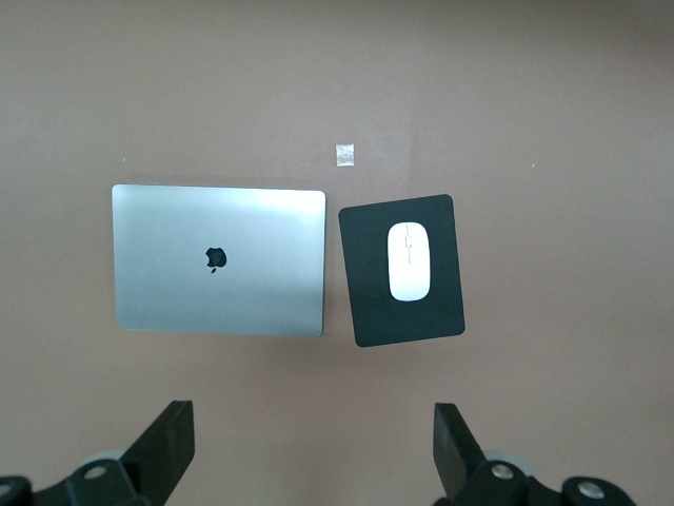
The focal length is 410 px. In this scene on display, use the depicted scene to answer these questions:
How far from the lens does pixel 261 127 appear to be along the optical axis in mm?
571

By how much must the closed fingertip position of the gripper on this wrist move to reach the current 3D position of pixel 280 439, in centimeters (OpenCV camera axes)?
(-8.2, 21.8, 46.3)

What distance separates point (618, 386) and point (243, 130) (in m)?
0.670

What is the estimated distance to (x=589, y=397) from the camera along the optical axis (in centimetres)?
61.3

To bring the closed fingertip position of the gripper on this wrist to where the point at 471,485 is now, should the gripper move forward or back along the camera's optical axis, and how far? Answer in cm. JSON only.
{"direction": "back", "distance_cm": 6.4}

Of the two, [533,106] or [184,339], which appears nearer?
[533,106]

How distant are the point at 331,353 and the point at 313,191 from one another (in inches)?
9.45

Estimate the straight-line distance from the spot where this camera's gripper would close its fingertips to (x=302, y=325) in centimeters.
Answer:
43.6

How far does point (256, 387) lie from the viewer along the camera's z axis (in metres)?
0.618

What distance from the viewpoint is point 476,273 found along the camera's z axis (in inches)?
23.31

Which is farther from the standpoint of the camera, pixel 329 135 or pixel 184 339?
pixel 184 339

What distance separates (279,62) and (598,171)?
1.548ft

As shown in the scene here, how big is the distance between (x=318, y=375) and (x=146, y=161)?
0.399m

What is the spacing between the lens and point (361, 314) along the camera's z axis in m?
0.600

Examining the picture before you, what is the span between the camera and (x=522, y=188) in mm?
576

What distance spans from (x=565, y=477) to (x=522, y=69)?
2.008 ft

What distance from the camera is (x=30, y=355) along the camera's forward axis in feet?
2.025

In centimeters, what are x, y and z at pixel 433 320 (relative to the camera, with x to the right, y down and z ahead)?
(13.7, 9.3, 60.0)

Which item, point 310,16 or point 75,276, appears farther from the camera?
point 75,276

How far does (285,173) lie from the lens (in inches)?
22.76

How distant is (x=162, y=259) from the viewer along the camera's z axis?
23.09 inches

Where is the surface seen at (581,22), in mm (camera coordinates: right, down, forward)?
(327, -318, 547)

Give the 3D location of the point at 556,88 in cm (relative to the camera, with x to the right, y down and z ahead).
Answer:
(29.8, -23.4, 55.8)

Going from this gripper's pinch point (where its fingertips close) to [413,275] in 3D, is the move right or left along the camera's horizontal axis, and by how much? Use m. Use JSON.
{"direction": "right", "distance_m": 0.116}

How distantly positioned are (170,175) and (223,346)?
261 mm
